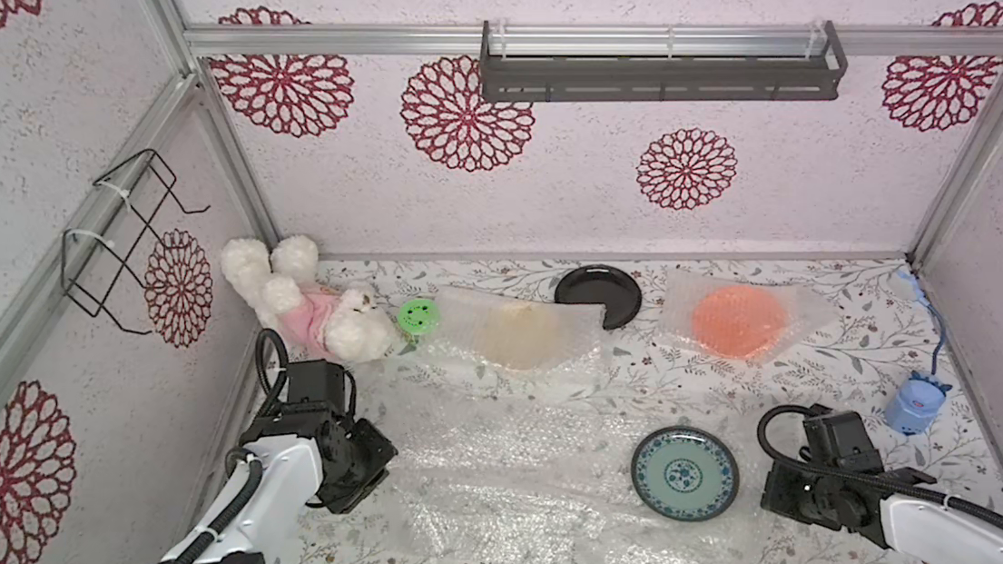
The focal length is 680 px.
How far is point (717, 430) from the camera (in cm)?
100.1
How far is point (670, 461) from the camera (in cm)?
97.1
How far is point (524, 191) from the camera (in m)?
1.167
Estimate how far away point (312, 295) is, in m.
1.031
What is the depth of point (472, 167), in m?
1.132
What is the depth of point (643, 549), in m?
0.870
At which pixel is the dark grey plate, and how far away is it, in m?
(595, 282), 1.180 m
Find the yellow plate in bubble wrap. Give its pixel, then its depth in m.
(506, 331), 1.088 m
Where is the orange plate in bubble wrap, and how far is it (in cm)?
(747, 315), 110.8 cm
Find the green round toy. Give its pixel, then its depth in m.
(419, 316), 1.091 m
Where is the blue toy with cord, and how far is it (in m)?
(917, 403), 0.956 m
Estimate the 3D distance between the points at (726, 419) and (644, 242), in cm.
39.1
